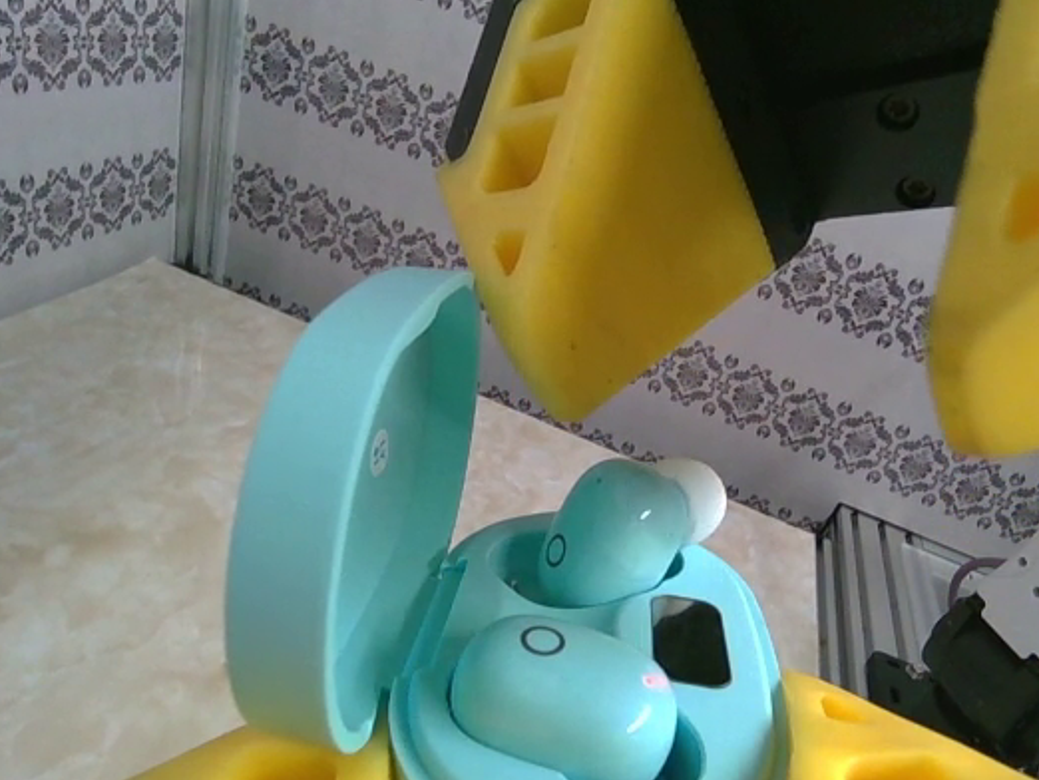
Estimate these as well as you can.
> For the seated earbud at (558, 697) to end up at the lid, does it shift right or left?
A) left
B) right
A) left
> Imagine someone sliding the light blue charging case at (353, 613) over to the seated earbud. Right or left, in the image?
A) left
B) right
B) right
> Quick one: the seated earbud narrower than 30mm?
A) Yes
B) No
A) Yes
